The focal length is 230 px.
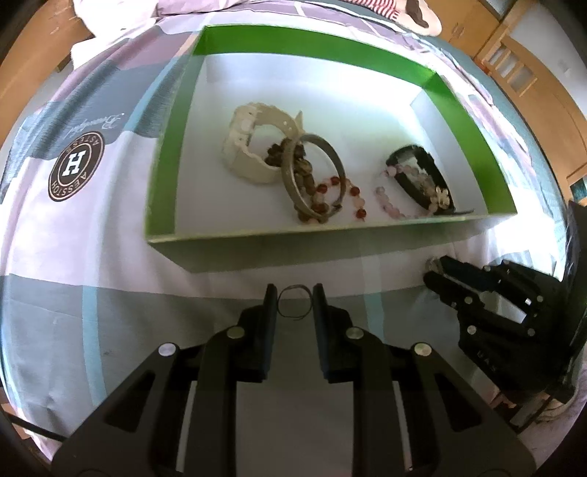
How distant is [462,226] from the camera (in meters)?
0.124

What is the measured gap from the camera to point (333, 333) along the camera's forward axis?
0.080m

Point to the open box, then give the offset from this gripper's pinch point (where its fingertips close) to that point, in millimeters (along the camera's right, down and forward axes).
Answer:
(172, 176), offset (-62, -64, -28)

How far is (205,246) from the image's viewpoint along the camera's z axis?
0.270 feet

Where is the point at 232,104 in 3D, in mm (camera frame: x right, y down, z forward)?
(-59, -124, 187)

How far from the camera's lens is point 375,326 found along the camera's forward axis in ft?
0.485

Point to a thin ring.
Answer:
[293, 301]

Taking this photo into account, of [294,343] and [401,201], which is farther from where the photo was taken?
[401,201]

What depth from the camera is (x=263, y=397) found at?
0.117 m

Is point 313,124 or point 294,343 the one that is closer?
point 294,343

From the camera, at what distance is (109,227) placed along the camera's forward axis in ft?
0.413

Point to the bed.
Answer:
(91, 227)

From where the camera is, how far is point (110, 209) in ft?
0.425

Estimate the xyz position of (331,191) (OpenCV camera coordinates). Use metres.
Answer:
(0.030, -0.033, 0.175)

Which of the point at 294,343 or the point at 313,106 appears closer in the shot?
the point at 294,343

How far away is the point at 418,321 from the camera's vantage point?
0.155 m

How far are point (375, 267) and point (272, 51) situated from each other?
22.3 centimetres

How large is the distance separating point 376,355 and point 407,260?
0.423ft

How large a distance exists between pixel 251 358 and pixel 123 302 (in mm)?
110

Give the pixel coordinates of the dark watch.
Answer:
(422, 172)

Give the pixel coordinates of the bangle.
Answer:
[312,176]

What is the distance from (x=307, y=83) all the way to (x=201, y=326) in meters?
0.256

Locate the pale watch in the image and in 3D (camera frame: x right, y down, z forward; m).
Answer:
[244,146], at (-0.031, -0.055, 0.134)
